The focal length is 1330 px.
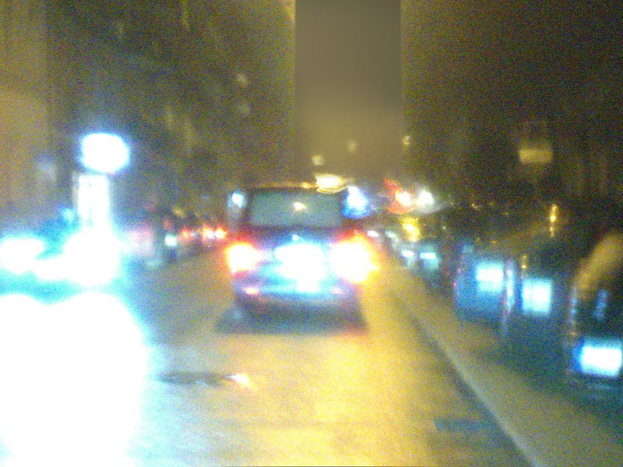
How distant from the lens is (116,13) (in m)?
50.2

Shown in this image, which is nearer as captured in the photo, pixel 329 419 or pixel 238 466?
pixel 238 466

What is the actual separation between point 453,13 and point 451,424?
26702 millimetres

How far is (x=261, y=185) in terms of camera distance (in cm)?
1912

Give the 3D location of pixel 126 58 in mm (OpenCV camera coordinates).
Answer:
(-7161, -6717, 51656)

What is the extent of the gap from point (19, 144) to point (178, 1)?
30750 mm

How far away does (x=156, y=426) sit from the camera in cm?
999

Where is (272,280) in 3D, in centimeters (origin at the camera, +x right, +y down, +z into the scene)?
(-56, 66, 1890)

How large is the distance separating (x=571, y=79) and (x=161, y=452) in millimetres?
26692

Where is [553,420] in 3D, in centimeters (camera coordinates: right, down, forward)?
(189, 145, 1038)

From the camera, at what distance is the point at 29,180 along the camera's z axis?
36.5 meters

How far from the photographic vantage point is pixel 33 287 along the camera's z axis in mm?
25394

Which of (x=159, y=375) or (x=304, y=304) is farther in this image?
(x=304, y=304)

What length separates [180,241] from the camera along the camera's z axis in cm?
4020

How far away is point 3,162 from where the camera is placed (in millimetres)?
33384

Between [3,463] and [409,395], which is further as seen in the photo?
[409,395]

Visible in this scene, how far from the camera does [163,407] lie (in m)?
10.9

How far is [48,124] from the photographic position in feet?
126

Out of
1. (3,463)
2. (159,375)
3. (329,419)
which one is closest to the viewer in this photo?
(3,463)

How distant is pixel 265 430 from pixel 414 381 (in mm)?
3248

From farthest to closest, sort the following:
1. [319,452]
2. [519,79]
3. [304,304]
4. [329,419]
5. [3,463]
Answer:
[519,79]
[304,304]
[329,419]
[319,452]
[3,463]

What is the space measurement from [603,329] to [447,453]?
4.94 feet

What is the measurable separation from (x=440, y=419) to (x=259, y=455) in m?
2.08
